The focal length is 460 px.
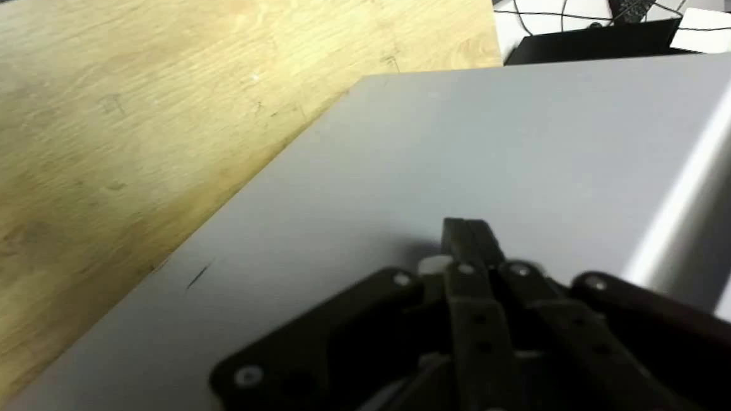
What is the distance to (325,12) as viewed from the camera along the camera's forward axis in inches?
16.26

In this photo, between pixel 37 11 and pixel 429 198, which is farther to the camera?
pixel 37 11

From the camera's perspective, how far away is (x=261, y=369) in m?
0.088

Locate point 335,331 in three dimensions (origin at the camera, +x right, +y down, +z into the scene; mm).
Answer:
(-6, 27, 99)

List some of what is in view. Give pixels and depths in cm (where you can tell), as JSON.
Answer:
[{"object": "bottom drawer", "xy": [472, 151]}, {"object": "worktop", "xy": [156, 108], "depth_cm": 34.2}]

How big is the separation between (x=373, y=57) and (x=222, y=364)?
0.403 metres

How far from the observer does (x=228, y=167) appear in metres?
0.380

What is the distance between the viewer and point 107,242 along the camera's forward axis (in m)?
0.335

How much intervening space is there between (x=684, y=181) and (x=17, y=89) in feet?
1.182

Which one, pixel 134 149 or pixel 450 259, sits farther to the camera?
pixel 134 149

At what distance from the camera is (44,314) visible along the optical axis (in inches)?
12.52

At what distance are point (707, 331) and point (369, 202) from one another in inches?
6.89

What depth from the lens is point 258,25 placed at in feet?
1.242

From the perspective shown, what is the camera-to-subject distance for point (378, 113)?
0.348m

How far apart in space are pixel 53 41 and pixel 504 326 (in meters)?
0.332

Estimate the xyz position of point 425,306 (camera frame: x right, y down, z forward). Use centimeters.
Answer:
(1.6, 2.7, 12.1)

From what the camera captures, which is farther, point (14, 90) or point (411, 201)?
point (14, 90)

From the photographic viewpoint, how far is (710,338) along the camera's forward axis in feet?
0.320
